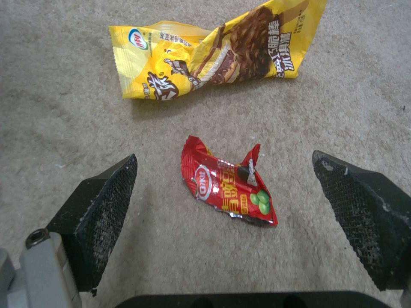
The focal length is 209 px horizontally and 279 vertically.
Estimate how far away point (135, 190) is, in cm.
14.3
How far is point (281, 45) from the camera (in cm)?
21.3
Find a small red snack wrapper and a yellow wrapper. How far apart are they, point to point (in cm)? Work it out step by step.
Small red snack wrapper: at (227, 188), depth ≈ 14.6 cm
Yellow wrapper: at (214, 56), depth ≈ 18.7 cm
Gap across the image ≈ 8.5 cm
Depth gap = 18.7 − 14.6 = 4.1 cm
Total distance = √(gap across the image² + depth gap²) = √(8.5² + 4.1²) = 9.4 cm
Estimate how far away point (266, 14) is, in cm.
18.8
